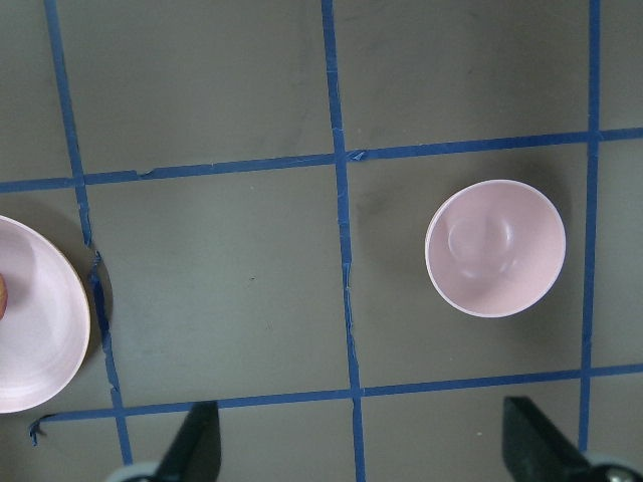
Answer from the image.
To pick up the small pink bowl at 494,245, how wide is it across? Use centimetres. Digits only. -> 11.5
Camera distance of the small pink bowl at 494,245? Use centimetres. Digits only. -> 43.6
